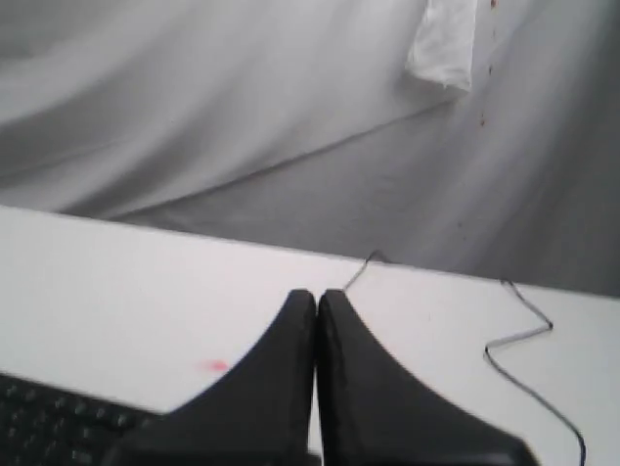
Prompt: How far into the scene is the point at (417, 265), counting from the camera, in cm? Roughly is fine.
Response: The depth is 131 cm.

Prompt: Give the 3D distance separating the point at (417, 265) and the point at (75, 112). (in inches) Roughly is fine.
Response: Around 39 in, point to point.

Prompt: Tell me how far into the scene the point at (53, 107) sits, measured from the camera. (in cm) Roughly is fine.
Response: 128 cm, roughly.

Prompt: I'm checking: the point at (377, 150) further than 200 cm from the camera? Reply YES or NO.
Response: NO

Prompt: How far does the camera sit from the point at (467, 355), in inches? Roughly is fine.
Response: About 20 in.

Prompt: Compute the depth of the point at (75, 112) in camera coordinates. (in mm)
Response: Estimated at 1288 mm.

